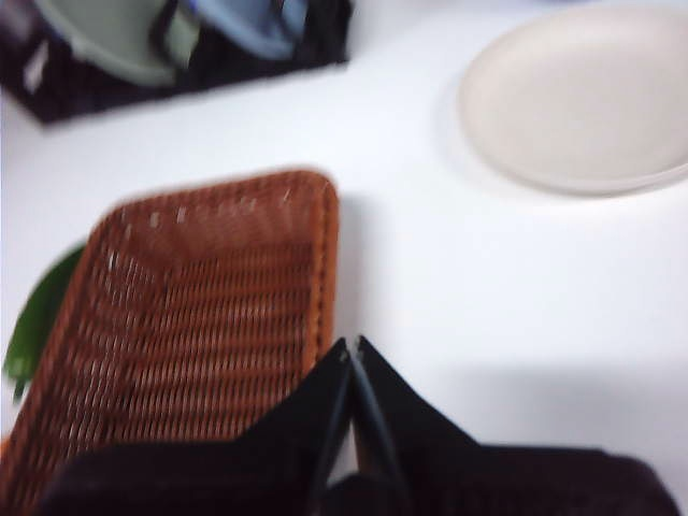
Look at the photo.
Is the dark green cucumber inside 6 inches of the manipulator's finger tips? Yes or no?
No.
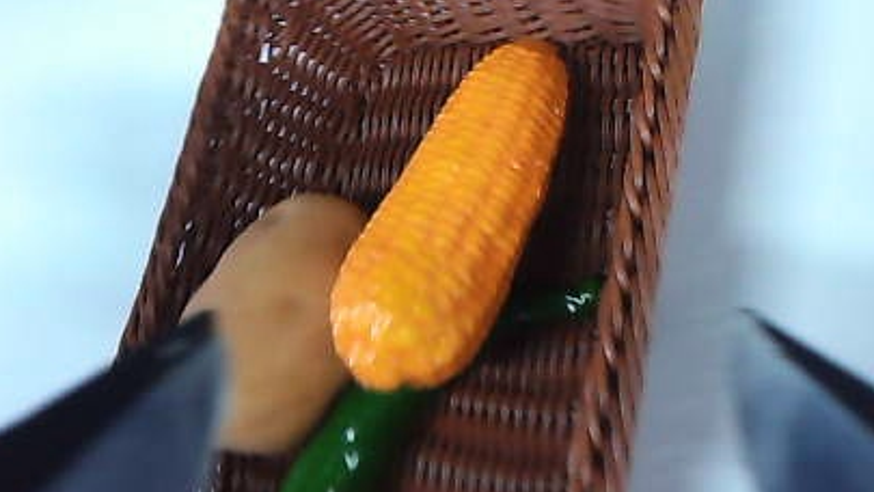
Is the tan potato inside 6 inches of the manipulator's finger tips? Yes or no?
No.
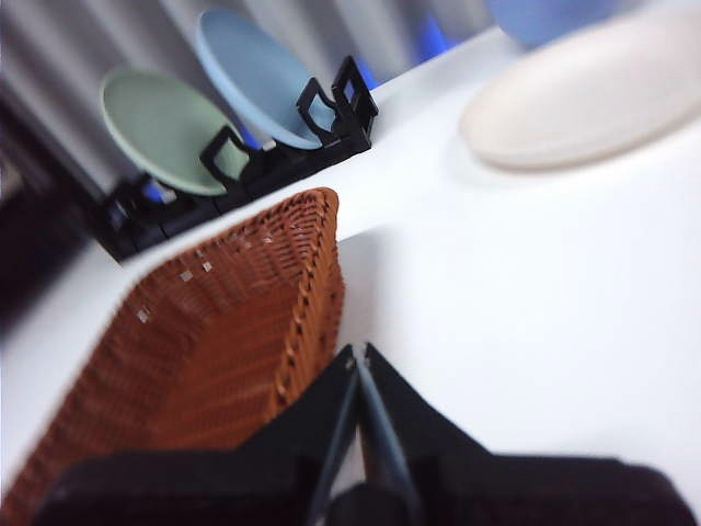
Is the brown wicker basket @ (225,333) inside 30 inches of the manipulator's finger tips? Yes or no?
Yes.
